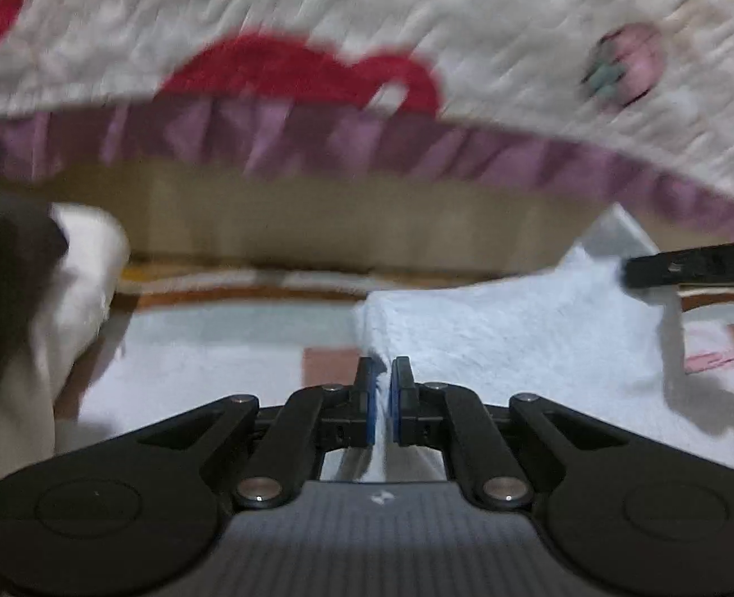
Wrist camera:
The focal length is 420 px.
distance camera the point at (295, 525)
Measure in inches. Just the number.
2.2
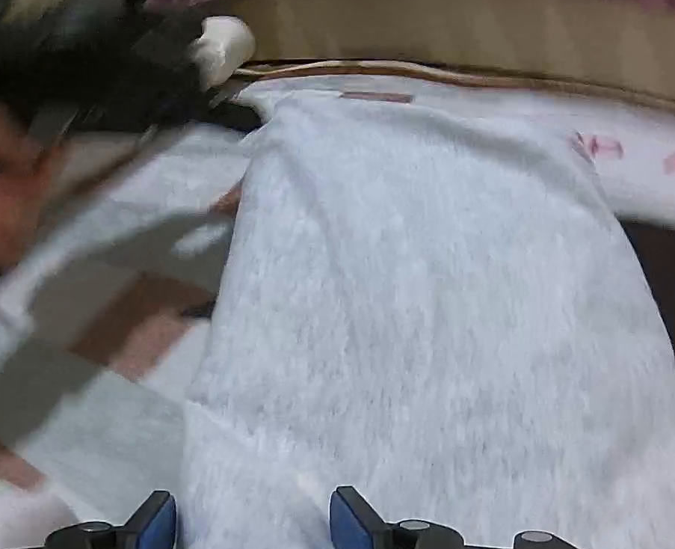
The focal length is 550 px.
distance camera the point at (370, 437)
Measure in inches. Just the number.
5.7
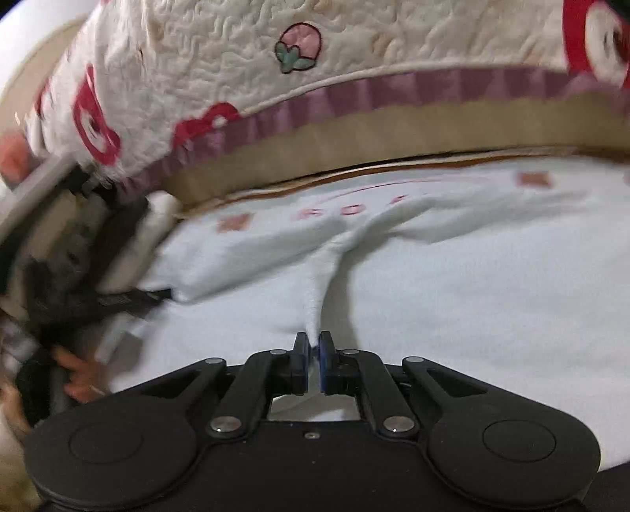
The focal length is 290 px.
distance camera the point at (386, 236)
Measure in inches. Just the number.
9.6
